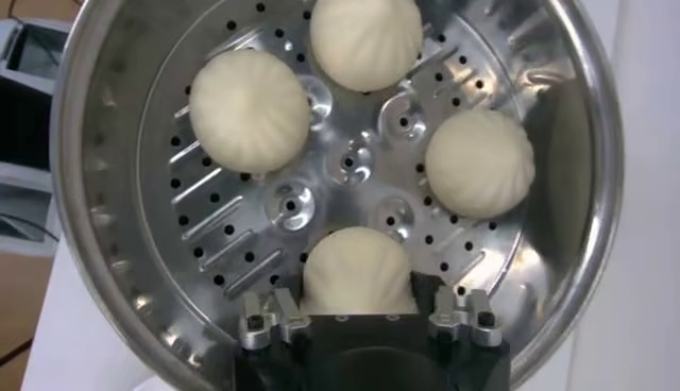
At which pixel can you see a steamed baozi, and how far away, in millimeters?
[358,271], 228 millimeters

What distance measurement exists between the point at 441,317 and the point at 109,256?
0.564 feet

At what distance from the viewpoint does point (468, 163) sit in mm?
220

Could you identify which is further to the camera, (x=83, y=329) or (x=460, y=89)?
(x=83, y=329)

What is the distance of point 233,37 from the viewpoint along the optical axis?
240 mm

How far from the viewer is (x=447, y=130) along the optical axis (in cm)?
23.3

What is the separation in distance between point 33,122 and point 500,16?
895 mm

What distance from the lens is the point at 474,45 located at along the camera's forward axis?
0.836 ft

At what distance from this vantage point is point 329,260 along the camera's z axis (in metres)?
0.232

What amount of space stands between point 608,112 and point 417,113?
0.113 metres

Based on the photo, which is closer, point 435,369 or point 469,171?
point 435,369

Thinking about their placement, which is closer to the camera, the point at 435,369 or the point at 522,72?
the point at 435,369

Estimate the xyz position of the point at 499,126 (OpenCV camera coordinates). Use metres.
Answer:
(0.100, -0.048, 0.221)

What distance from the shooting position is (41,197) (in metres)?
0.823

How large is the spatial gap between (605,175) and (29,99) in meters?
0.967

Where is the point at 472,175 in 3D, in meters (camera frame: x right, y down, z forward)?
(0.081, -0.017, 0.220)

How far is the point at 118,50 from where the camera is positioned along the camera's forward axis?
18.5 centimetres

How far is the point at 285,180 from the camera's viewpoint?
241 mm
